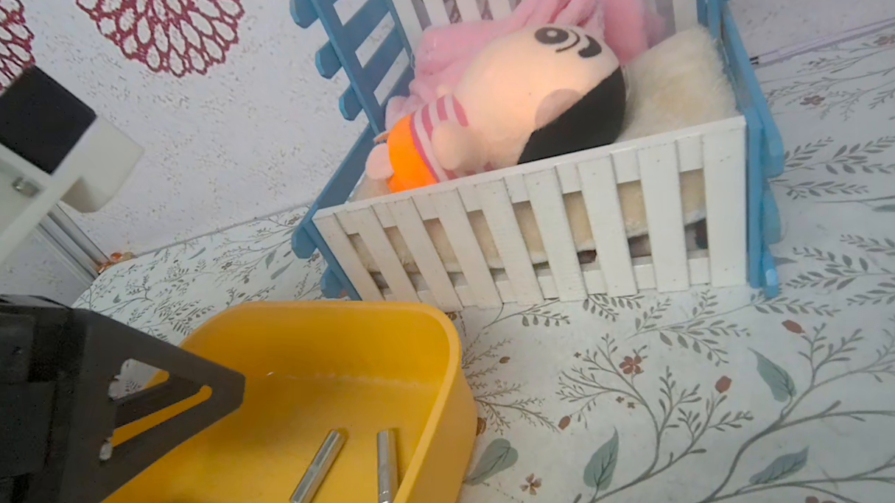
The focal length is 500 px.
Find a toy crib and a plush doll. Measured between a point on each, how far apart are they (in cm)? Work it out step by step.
Toy crib: pixel (407, 248), depth ~ 35.5 cm
Plush doll: pixel (535, 101), depth ~ 30.3 cm
Offset in the image plane ~ 11.6 cm
Depth offset = 35.5 - 30.3 = 5.2 cm
Straight-line distance = sqrt(offset in the image plane**2 + depth offset**2) = sqrt(11.6**2 + 5.2**2) = 12.7 cm
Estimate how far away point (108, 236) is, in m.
0.795
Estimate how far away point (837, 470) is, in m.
0.215
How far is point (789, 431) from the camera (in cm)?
23.4
